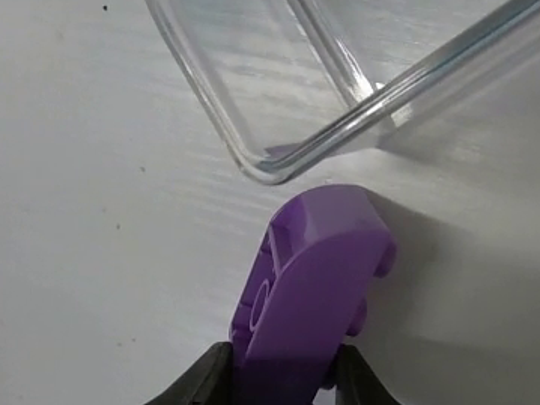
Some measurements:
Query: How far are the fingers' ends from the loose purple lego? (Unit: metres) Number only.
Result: 0.032
